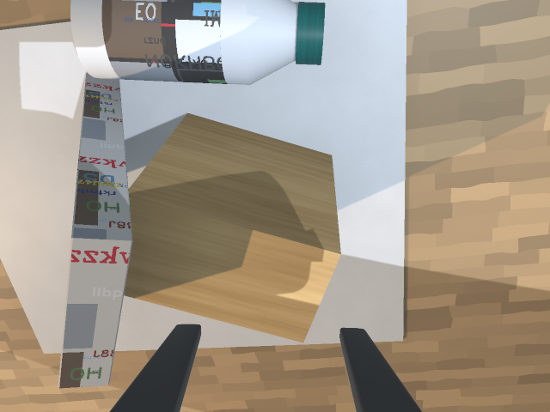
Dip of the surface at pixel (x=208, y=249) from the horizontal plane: 0°
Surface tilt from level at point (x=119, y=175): 90°
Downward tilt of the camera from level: 62°
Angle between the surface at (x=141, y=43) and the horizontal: 8°
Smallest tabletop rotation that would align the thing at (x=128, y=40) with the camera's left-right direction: 1°
